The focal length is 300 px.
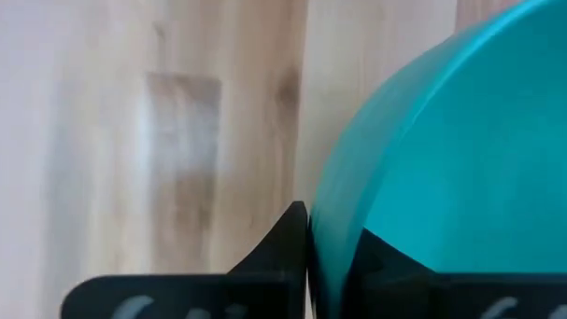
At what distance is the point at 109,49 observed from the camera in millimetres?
159

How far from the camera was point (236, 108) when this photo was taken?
16.7cm

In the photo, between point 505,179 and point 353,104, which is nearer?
point 505,179

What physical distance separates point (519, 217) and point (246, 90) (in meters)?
0.153

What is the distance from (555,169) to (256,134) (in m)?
0.145

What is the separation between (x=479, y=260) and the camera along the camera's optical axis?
0.483 ft

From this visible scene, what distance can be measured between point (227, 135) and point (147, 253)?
7.8 centimetres

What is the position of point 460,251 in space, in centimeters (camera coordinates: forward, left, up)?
(14.6, -8.6, -4.5)

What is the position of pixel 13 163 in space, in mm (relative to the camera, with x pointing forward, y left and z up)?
(156, 142, -2)

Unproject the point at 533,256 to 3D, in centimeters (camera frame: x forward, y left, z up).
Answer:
(14.7, -12.2, -4.8)

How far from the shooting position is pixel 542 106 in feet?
0.419

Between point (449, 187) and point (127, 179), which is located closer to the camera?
point (449, 187)

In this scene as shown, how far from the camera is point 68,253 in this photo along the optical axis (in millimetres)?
160

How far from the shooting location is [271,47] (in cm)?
16.7

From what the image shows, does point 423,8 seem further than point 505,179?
Yes

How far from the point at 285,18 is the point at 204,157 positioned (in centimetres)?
8.9

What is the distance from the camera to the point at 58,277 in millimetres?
160

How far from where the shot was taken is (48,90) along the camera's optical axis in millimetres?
157

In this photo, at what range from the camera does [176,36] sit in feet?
0.533

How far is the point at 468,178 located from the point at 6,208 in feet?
0.771

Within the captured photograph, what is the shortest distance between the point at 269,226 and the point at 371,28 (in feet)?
0.415
